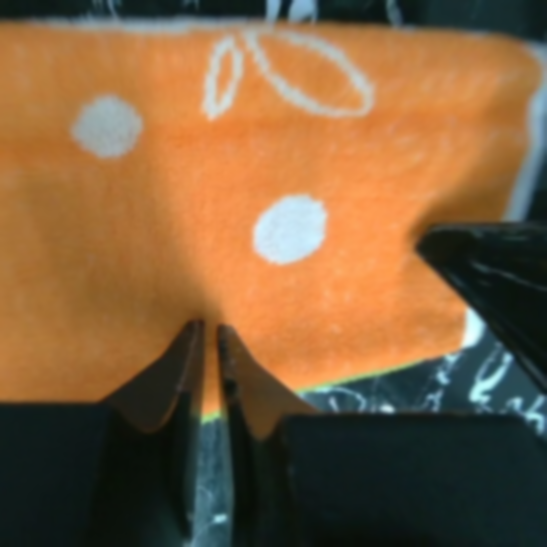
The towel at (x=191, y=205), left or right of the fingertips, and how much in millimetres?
5 millimetres to the left

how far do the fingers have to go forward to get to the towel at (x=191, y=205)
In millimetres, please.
18 millimetres

